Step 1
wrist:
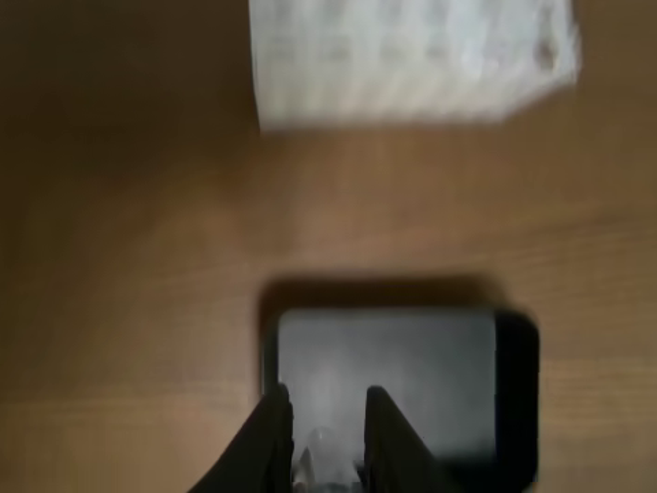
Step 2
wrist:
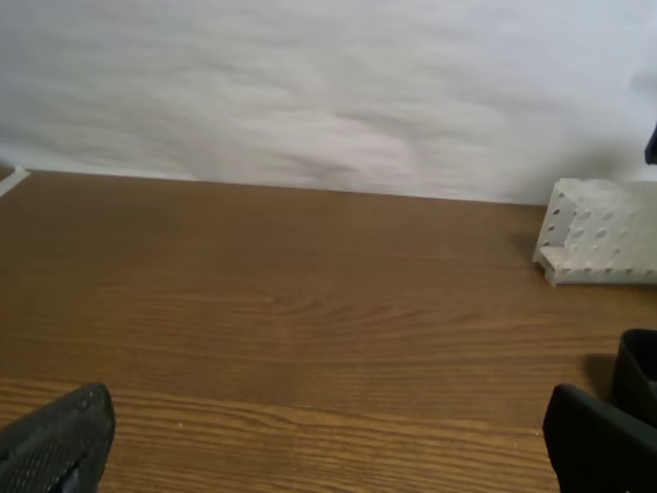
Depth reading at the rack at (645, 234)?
About 42.4cm
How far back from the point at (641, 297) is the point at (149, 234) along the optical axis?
About 7.9cm
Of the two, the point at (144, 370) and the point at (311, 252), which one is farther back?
The point at (311, 252)
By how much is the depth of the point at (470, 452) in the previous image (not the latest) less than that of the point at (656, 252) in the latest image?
10.1cm
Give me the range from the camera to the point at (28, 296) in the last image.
About 40.4cm
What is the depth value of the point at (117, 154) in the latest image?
About 65.0cm
